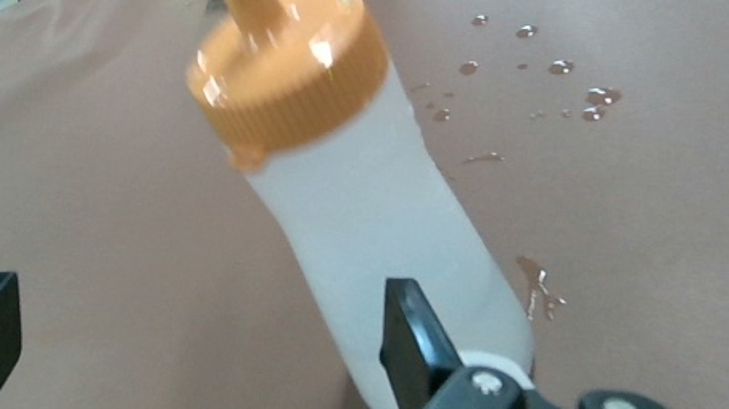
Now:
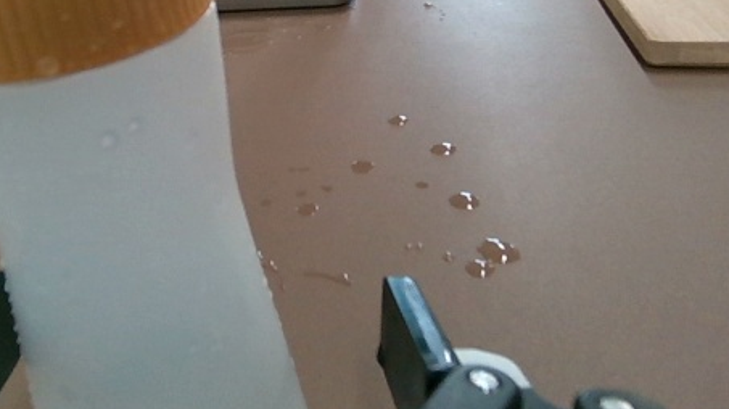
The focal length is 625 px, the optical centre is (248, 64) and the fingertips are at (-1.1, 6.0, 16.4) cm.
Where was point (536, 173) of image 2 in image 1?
[610, 25]
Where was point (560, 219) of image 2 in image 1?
[642, 55]
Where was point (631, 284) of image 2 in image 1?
[713, 85]
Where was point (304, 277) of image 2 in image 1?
[464, 165]
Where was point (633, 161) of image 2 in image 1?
out of view
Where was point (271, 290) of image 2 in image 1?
[448, 185]
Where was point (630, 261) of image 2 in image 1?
[707, 68]
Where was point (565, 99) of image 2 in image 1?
out of view
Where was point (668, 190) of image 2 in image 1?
[722, 2]
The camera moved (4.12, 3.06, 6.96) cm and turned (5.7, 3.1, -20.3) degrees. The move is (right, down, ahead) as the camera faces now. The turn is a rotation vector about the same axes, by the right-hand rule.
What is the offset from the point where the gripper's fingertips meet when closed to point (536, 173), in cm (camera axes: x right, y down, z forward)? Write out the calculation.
In image 1: (610, 25)
Lens distortion: small
Corrected for the turn = (610, 25) rotated by (-5.7, -3.1, 20.3) degrees = (550, 206)
Parallax in y = 206 - 173 = 33 px
Pixels from centre = 206 - 64 = 142 px
Depth = (focal length × move down - pixels from centre × move ahead) / parallax = (625 × 3.06 - 142 × 6.96) / 33 = (1912.5 - 988.32) / 33 = 924.18 / 33 = 28.0 cm
Right of the camera = (x - centre x) × depth / focal length = (536 - 248) × 28.0 / 625 = 12.9 cm
Down from the camera = (y - centre y) × depth / focal length = (173 - 64) × 28.0 / 625 = 4.9 cm
From the fingertips = (right, down, depth) - fingertips = (12.9, 4.9, 28.0) - (-1.1, 6.0, 16.4) = (14.0, -1.1, 11.6) cm
If I closed now, would that point be between the fingertips? no
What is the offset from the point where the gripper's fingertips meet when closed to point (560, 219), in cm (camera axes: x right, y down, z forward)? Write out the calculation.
In image 1: (642, 55)
Lens distortion: small
Corrected for the turn = (642, 55) rotated by (-5.7, -3.1, 20.3) degrees = (570, 245)
Parallax in y = 245 - 219 = 26 px
Pixels from centre = 245 - 64 = 181 px
Depth = (focal length × move down - pixels from centre × move ahead) / parallax = (625 × 3.06 - 181 × 6.96) / 26 = (1912.5 - 1259.76) / 26 = 652.74 / 26 = 25.1 cm
Right of the camera ≈ 12.7 cm
Down from the camera ≈ 6.3 cm
From the fingertips = (right, down, depth) - fingertips = (12.7, 6.3, 25.1) - (-1.1, 6.0, 16.4) = (13.8, 0.3, 8.7) cm
If I closed now, would that point be between the fingertips? no
